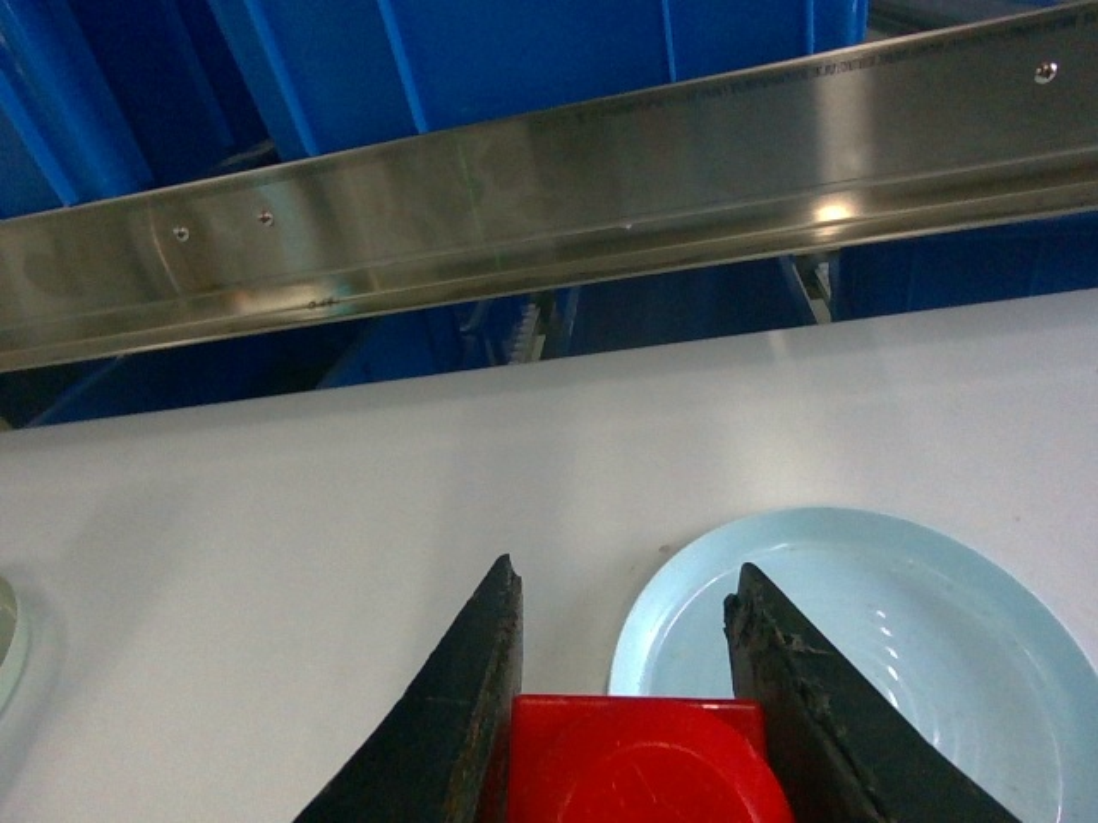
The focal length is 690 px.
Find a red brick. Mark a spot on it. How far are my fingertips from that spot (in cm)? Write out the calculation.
Where the fingertips would meet: pixel (624, 579), depth ≈ 10.1 cm
Red brick: pixel (635, 762), depth ≈ 6.8 cm
Ahead = object depth - fingertip depth = 6.8 - 10.1 = -3.3 cm
Right of the fingertips ≈ -0.2 cm
Down from the fingertips ≈ 1.1 cm
Distance = sqrt(ahead^2 + right^2 + down^2) = sqrt((-3.3)^2 + (-0.2)^2 + 1.1^2) = 3.5 cm
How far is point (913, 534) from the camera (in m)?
0.31
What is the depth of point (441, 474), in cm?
43.3
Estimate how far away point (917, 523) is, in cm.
31.2
